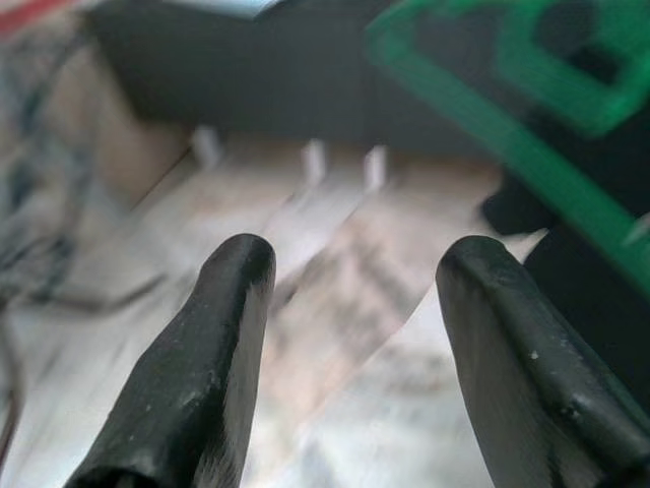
point <378, 290> z-depth: 100 cm
true distance point <289, 437> to point <366, 273>: 42 cm
est. distance point <378, 290> to point <347, 97>: 46 cm
nearest pick (point <495, 247>, point <389, 456>): point <495, 247>
camera depth of point <415, 403>: 81 cm
depth at point <347, 97>: 94 cm
which farther point <366, 273> vs point <289, 437>: point <366, 273>
